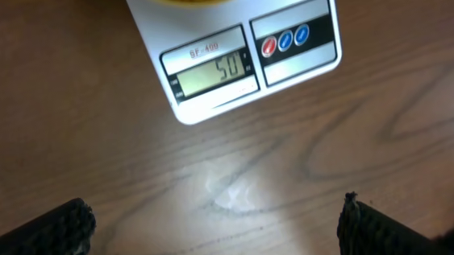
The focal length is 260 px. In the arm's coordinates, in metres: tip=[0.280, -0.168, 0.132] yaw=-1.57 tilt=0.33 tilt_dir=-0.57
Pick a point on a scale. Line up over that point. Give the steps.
Scale: at (235, 50)
Going straight down, the gripper lands at: (188, 134)
Error right in the picture ≈ 0.036 m
Error up in the picture ≈ 0.071 m
Picture right, in the arm's axes = (cos(yaw), sin(yaw)) = (cos(-1.57), sin(-1.57)) = (0.001, -1.000)
Picture up, in the arm's axes = (-sin(yaw), cos(yaw)) = (1.000, 0.001)
Move = error right · picture right + error up · picture up = 0.036 · (0.001, -1.000) + 0.071 · (1.000, 0.001) = (0.071, -0.036) m
Goal = tip + move = (0.280, -0.168) + (0.071, -0.036) = (0.351, -0.204) m
Length of the move = √(0.071² + (-0.036)²) = 0.080 m
Lined up before moving (within 0.02 m)? 0.080 ≥ 0.02, so no
